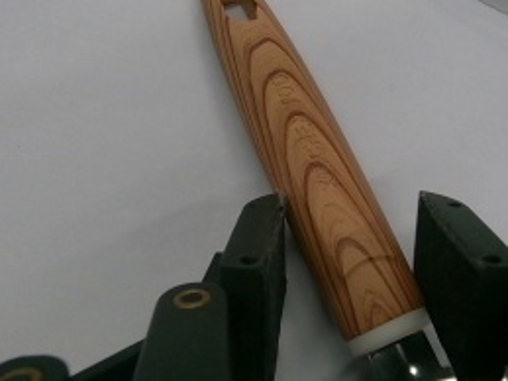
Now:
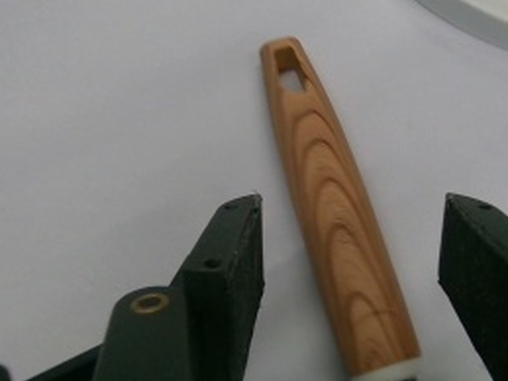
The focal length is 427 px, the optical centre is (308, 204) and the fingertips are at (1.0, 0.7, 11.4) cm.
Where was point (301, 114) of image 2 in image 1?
[254, 44]
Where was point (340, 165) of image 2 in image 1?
[307, 97]
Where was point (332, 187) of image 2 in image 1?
[301, 122]
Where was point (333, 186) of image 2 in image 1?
[302, 120]
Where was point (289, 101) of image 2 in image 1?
[238, 30]
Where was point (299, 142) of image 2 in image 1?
[255, 75]
